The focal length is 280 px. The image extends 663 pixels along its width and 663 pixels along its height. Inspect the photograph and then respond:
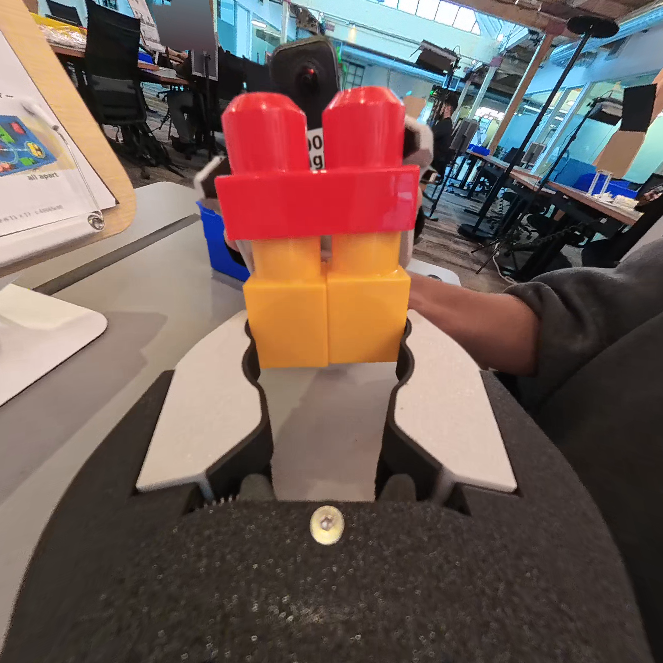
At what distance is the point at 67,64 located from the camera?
196.9 centimetres

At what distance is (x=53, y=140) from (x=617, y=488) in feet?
1.832

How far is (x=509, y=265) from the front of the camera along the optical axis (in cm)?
302.1

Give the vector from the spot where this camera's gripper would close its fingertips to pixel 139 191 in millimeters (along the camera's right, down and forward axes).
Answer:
(-416, -294, 461)

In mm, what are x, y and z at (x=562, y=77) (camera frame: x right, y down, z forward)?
(2171, -2382, 2612)

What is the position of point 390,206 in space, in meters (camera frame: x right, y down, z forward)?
(0.019, -0.040, 0.090)

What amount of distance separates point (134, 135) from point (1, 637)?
352.3cm

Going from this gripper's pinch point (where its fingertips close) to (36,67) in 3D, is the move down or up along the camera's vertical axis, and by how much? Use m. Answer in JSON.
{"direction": "up", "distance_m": 0.198}

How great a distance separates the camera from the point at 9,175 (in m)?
0.196

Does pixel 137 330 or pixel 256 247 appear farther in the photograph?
pixel 137 330

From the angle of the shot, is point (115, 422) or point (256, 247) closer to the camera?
point (256, 247)

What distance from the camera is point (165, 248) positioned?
46.7 centimetres

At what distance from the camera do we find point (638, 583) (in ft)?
0.709

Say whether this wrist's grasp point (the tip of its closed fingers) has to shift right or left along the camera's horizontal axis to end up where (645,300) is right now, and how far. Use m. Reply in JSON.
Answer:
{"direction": "right", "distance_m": 0.290}

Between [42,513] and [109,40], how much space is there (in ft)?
9.995

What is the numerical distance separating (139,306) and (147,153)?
3313mm

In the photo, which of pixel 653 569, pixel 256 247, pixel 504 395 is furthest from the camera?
pixel 653 569

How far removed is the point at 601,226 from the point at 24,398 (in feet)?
8.289

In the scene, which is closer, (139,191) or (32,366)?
(32,366)

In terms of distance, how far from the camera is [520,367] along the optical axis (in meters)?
0.301

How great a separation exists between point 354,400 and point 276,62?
297 mm

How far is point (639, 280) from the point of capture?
264 mm

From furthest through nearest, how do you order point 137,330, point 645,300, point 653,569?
point 137,330
point 645,300
point 653,569

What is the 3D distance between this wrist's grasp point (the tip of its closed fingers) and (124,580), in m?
0.115

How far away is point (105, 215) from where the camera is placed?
25.7 centimetres

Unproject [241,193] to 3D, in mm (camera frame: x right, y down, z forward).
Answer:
(-28, -43, 87)

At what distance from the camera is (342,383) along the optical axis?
0.337m
